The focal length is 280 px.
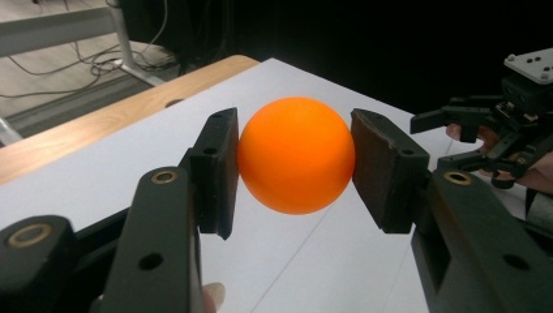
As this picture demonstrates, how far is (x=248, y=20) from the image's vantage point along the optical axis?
149.9 cm

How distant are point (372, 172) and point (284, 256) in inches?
8.46

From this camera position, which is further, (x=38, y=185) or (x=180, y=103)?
(x=180, y=103)

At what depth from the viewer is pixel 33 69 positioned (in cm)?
179.4

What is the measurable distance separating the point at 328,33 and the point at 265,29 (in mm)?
376

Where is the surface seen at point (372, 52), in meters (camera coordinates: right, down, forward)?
(0.395, -0.428, 1.161)

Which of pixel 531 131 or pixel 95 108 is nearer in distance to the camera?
pixel 531 131

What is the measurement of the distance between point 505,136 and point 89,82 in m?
2.076

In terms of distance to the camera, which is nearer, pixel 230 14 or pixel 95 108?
pixel 230 14

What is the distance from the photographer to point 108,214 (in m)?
0.295

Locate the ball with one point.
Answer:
[295, 155]

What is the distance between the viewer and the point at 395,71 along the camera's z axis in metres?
1.127

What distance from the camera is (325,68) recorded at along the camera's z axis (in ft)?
4.469

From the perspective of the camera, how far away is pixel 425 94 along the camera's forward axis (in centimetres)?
108.2

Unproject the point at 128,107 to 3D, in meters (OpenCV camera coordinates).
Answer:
(-0.252, -0.084, 0.480)

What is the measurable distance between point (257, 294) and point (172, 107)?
32.4cm

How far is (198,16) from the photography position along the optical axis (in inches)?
65.42

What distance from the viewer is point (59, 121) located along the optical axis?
4.710ft
